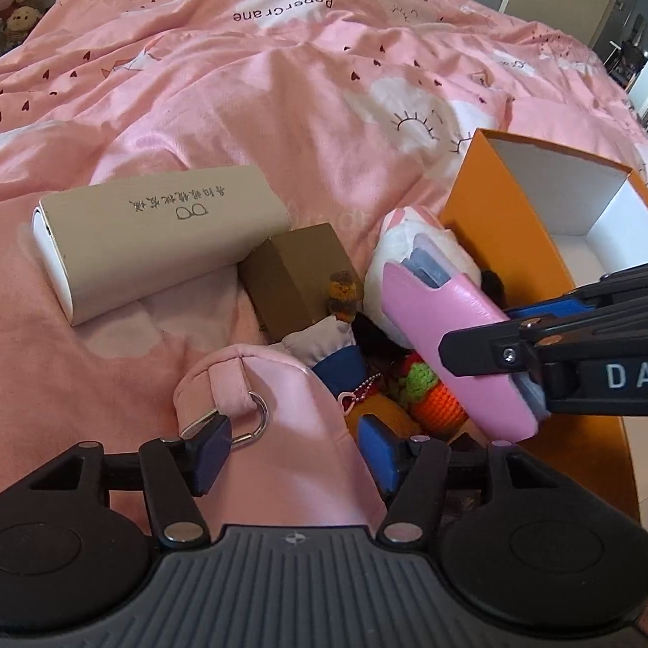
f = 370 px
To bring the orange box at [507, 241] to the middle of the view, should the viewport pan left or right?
right
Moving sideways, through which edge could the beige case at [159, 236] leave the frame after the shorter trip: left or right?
left
